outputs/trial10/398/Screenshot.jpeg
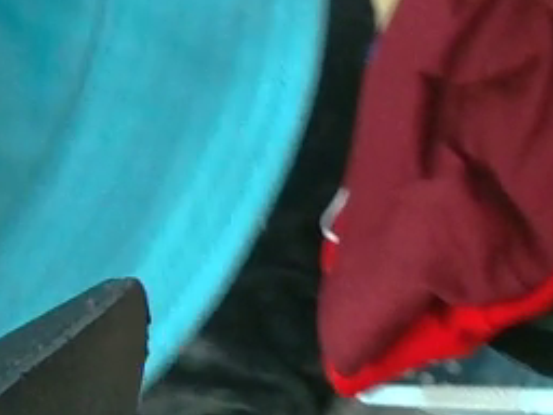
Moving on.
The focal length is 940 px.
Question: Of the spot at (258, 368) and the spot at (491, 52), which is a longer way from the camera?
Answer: That's the spot at (258, 368).

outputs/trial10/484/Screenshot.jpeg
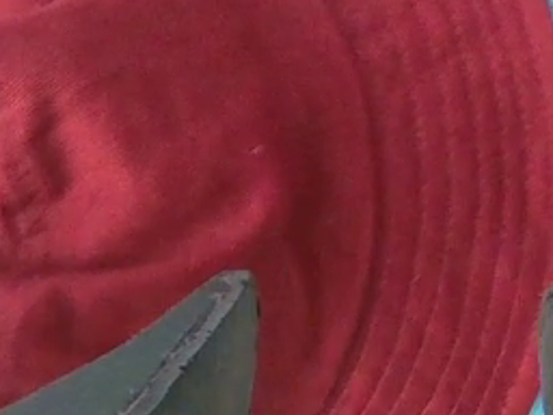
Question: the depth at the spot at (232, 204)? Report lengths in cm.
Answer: Looks like 19.9 cm.

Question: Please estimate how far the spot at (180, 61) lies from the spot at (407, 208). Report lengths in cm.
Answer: Roughly 6.1 cm in a straight line.

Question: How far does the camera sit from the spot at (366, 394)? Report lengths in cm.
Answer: Depth: 22.9 cm.

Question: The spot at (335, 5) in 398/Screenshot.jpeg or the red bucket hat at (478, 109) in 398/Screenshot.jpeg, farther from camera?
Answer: The spot at (335, 5) in 398/Screenshot.jpeg, by depth.

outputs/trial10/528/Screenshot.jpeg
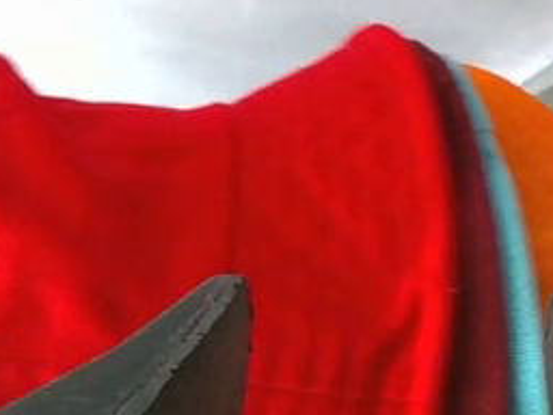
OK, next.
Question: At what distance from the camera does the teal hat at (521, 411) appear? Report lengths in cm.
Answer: 17.8 cm, roughly.

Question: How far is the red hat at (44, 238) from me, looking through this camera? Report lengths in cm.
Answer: The red hat at (44, 238) sits about 19.6 cm away.

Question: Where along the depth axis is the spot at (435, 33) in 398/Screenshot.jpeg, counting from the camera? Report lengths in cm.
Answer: Roughly 47.6 cm.

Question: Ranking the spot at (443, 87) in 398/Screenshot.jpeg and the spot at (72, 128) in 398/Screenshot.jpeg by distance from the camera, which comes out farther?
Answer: The spot at (443, 87) in 398/Screenshot.jpeg lies farther out.

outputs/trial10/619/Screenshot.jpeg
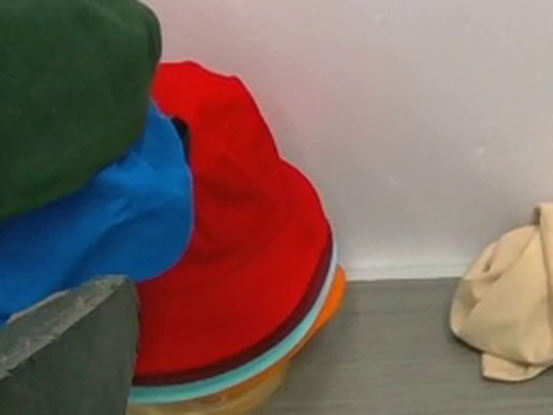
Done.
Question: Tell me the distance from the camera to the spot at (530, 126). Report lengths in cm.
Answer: Roughly 77.9 cm.

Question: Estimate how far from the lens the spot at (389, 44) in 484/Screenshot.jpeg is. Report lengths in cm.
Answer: Looks like 21.6 cm.

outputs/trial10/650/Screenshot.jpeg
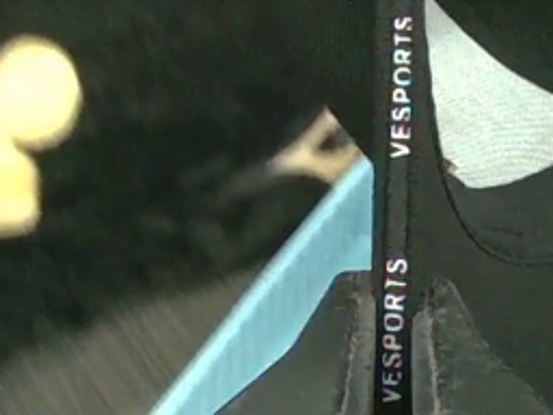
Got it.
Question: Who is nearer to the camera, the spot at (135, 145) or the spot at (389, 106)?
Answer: Pretty sure it's the spot at (389, 106).

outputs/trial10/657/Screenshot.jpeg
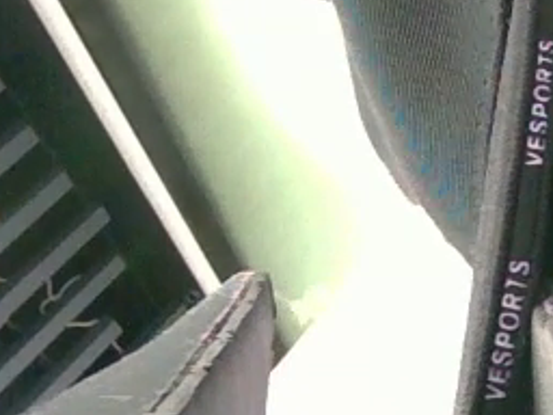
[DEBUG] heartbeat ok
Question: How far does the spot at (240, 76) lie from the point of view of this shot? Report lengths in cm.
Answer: Around 176.4 cm.

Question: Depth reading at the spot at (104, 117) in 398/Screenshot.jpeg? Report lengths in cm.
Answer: It's 24.5 cm away.

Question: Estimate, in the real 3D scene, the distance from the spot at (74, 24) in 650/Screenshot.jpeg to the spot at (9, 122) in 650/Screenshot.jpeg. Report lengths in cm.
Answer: Roughly 5.5 cm.

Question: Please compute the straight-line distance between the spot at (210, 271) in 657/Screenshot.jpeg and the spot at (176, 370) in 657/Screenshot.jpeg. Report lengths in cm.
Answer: My estimate is 240.9 cm.

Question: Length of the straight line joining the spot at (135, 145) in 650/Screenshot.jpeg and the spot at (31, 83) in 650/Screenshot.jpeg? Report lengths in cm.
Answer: ~6.2 cm

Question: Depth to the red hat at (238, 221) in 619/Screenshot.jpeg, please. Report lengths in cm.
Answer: I'd say 63.2 cm.

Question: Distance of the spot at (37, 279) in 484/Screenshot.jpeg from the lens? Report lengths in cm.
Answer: Its depth is about 19.4 cm.

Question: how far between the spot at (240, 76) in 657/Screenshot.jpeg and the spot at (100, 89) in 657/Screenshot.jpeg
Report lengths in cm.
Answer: I'd say 38.4 cm.

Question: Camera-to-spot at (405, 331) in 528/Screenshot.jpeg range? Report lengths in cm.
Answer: Estimated at 18.8 cm.

